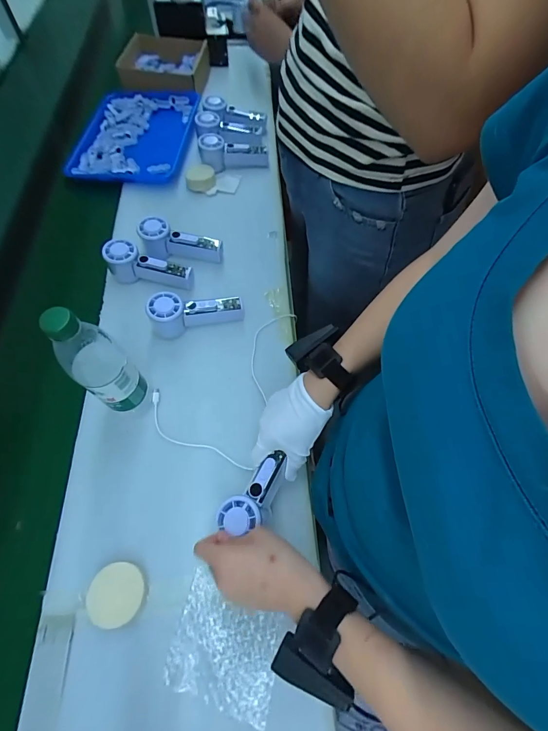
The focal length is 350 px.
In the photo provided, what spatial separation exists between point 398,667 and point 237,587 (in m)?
0.150

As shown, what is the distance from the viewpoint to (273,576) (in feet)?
1.044

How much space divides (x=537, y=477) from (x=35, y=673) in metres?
0.548

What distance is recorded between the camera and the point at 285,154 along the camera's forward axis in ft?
1.687

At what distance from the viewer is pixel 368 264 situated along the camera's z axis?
20.45 inches

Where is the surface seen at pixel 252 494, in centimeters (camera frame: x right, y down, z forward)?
(-2.6, 15.6, 42.1)

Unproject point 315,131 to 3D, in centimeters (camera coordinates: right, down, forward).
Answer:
(5.2, -29.6, 44.2)

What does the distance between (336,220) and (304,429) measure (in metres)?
0.301

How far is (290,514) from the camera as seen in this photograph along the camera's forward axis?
45.9 cm

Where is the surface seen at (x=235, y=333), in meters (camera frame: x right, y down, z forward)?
(-0.067, -0.056, 0.608)

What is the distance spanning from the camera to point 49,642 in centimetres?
41.5

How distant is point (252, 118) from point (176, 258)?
45.1cm

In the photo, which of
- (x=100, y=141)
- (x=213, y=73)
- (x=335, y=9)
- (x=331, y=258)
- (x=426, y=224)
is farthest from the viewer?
(x=213, y=73)

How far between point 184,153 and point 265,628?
0.877 meters

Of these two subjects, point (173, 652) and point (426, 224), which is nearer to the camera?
point (173, 652)

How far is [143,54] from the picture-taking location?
0.946 metres

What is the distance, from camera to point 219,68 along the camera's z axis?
101.0 cm

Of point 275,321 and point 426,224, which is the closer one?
point 426,224

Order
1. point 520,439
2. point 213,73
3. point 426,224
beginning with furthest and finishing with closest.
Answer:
point 213,73 → point 426,224 → point 520,439

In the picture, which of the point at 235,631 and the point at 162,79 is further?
the point at 162,79

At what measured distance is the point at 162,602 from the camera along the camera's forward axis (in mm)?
421

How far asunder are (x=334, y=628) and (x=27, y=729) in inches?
14.08

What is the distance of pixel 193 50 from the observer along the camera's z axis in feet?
3.227
